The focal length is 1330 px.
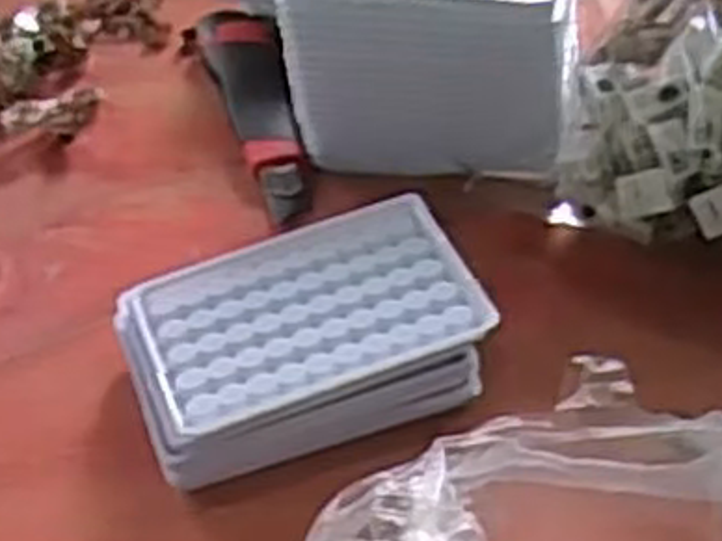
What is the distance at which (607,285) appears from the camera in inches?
23.31

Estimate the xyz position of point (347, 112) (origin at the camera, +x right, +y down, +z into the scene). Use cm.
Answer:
(-0.6, -7.6, 64.9)

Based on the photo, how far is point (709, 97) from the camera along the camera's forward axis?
54.4cm

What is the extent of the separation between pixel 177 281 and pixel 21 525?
0.384 feet

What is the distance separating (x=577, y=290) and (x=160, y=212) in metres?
0.209

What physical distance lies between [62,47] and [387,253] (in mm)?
298

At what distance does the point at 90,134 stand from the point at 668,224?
1.004 feet

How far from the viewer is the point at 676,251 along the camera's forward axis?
1.985ft

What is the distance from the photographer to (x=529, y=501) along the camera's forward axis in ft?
1.611

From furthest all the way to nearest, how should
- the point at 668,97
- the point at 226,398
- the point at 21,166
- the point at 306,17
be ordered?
the point at 21,166
the point at 306,17
the point at 668,97
the point at 226,398

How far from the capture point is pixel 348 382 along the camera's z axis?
1.667 ft

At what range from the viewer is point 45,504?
0.526m

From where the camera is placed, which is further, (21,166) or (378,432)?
(21,166)

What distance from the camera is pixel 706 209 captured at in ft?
1.830

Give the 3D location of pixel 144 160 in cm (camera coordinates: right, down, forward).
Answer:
(-11.0, -5.6, 69.0)

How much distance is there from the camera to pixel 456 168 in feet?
2.141

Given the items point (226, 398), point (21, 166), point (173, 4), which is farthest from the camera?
point (173, 4)

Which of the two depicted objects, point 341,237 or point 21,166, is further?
point 21,166

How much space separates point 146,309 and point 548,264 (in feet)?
0.592

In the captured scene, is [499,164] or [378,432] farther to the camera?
[499,164]

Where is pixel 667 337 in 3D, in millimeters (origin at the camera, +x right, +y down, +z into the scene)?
(130, 28, 562)

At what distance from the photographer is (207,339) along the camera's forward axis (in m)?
0.531

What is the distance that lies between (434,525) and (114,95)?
39.0 centimetres
